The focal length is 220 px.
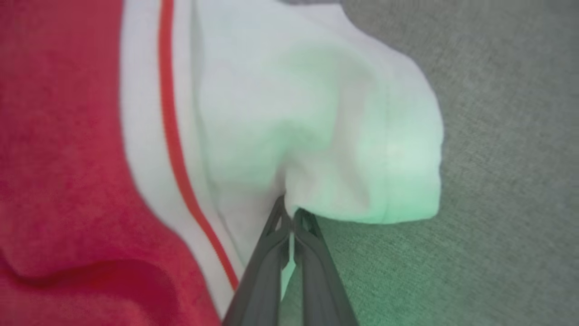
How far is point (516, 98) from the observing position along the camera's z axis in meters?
0.095

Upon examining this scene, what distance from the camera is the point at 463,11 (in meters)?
0.097

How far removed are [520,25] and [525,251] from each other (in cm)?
10.3

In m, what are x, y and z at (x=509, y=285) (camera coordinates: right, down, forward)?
(0.097, 0.054, 0.093)

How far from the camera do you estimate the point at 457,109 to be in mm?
95

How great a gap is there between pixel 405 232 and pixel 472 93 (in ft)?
0.222

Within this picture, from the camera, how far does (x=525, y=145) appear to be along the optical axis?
0.308 feet

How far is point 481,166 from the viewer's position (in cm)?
9.4

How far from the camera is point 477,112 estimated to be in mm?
95

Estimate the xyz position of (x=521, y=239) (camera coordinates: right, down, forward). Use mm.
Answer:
(103, 34, 93)

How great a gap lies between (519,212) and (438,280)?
4.7cm

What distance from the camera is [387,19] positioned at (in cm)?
9.8

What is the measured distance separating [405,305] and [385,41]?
0.116m

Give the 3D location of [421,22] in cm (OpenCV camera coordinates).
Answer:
(6.0, -6.3, 9.7)

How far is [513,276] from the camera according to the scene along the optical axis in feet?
0.304

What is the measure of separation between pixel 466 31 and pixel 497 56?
0.018 metres

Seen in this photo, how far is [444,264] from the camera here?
0.094 meters

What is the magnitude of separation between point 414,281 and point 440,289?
0.012 metres
